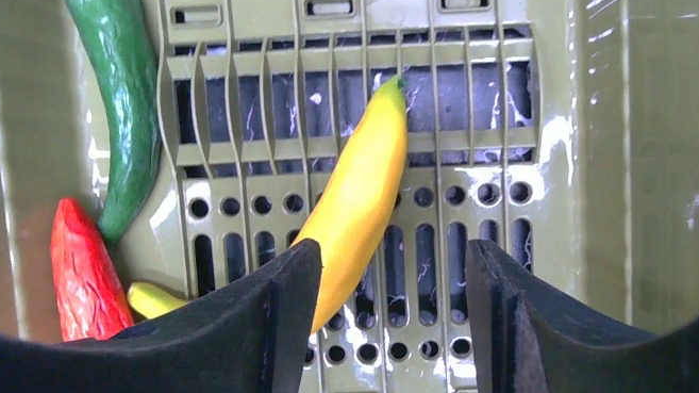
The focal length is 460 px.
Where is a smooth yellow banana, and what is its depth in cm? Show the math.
Position in the image: (346, 224)
Opposite edges: (325, 188), (387, 221)
Apparent size = √((387 - 325)² + (221 - 188)²) = 70 px
True size ≈ 2.9 cm
Distance = focal length · true size / apparent size = 460 · 2.9 / 70 = 19.1 cm
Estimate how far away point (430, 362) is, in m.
0.23
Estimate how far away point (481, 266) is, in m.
0.12
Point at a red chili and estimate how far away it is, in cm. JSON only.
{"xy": [96, 314], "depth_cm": 20.1}
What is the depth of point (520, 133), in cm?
22.1
